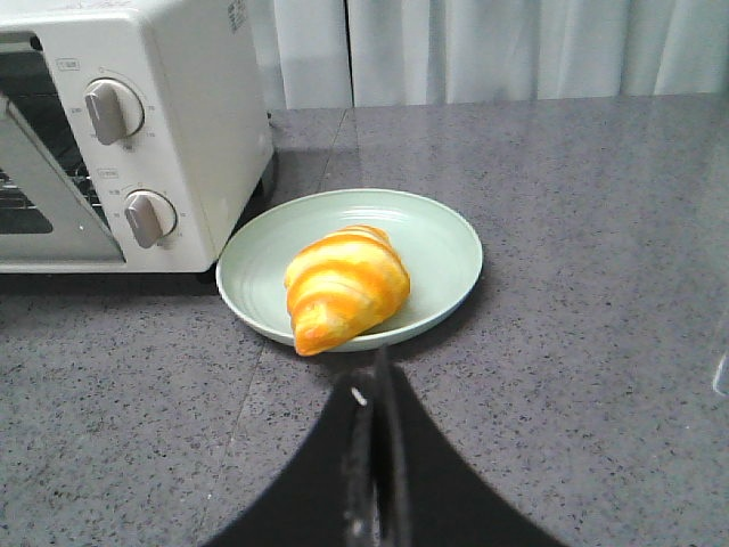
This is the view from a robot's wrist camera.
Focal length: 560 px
**Question:** Looking at this photo, what's the depth of the plate near [436, 244]?
A. 0.45 meters B. 0.85 meters
**Answer:** A.

**Question:** how wide is the bread near [347, 282], more than 0.03 meters?
A. No B. Yes
**Answer:** B.

